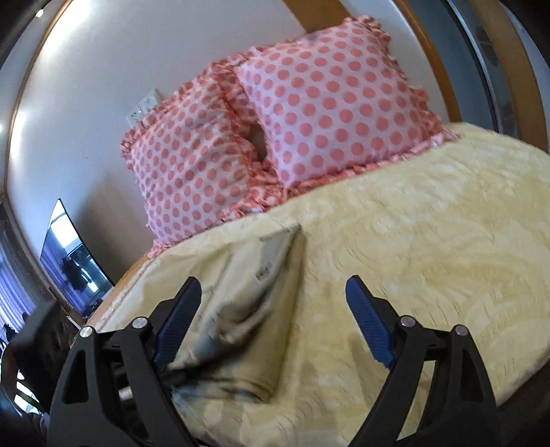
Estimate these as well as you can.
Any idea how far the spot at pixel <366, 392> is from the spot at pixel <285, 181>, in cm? 44.3 cm
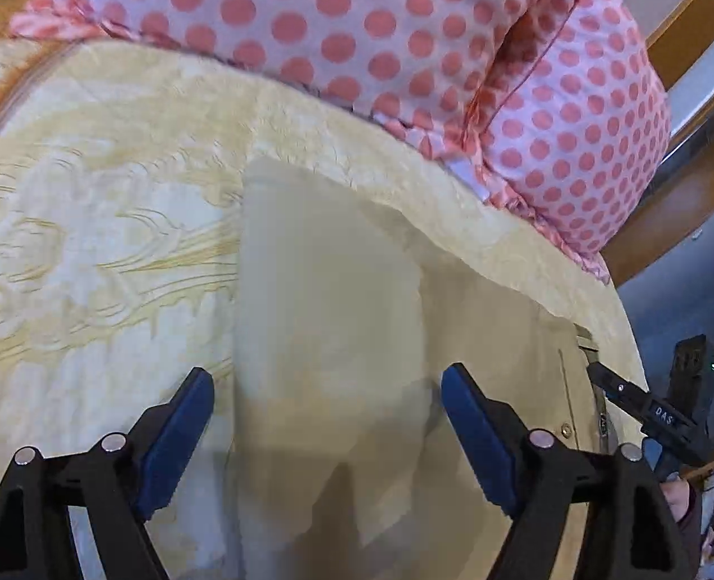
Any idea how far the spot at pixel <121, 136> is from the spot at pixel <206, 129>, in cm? 5.3 cm
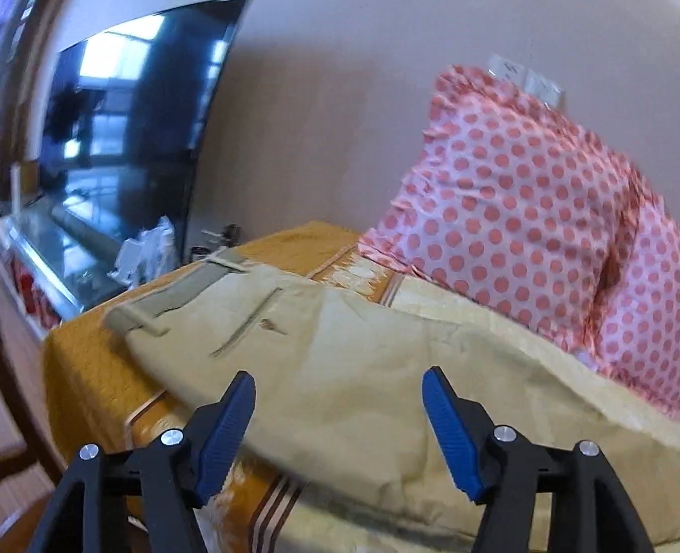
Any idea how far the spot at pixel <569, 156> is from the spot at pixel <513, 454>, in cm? 63.0 cm
